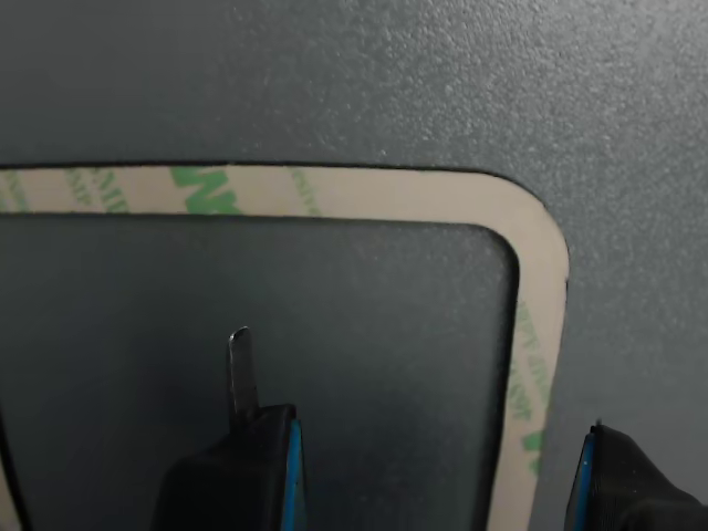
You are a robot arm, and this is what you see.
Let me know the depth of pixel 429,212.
160 millimeters

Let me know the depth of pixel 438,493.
190 millimeters

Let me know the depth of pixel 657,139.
156 millimeters

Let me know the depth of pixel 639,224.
163 millimeters

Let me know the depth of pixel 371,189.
159 millimeters

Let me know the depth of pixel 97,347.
180 millimeters

